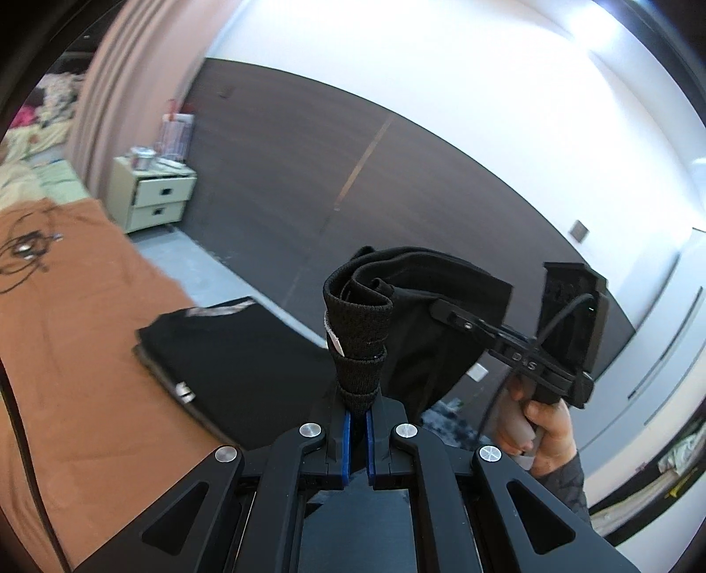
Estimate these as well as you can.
depth of the spot at column 379, row 201
(Unit: cm) -> 111.2 cm.
Which is closest to the camera between the spot at column 404, row 443 and the spot at column 152, row 142? -> The spot at column 404, row 443.
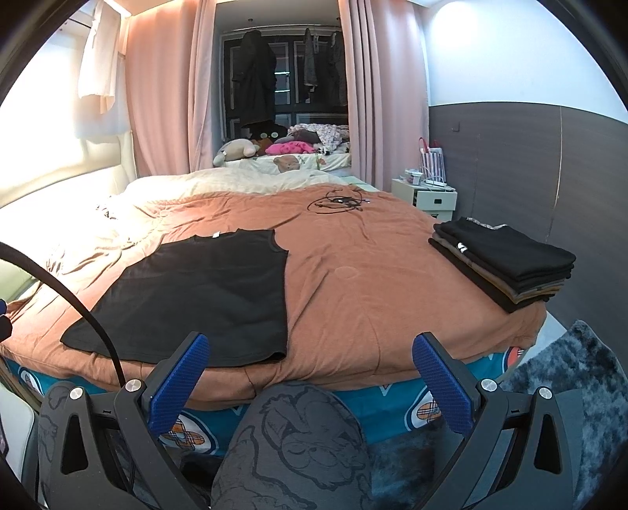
depth of the spot at column 471, row 185
(Unit: cm) -> 148.2 cm.
Which is closest to the camera between the spot at column 472, row 186 and the spot at column 495, row 150? -> The spot at column 495, row 150.
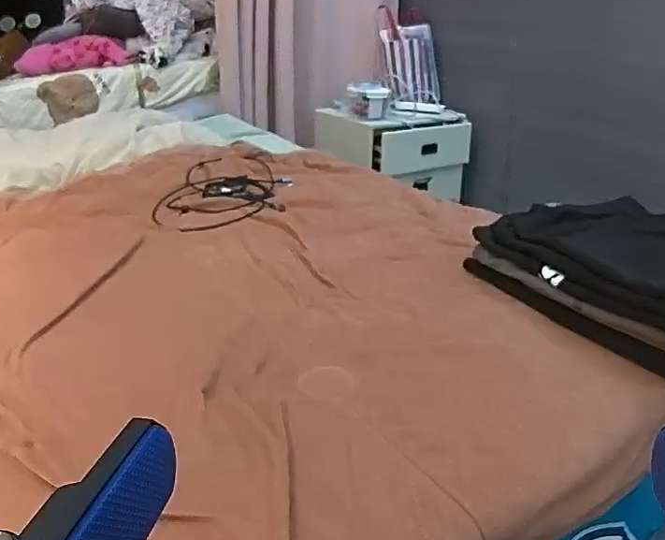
depth of the spot at column 580, row 457
(Unit: cm) -> 44.6 cm.
Which is closest to the camera between the spot at column 468, row 445 and the spot at column 25, row 45? -> The spot at column 468, row 445.
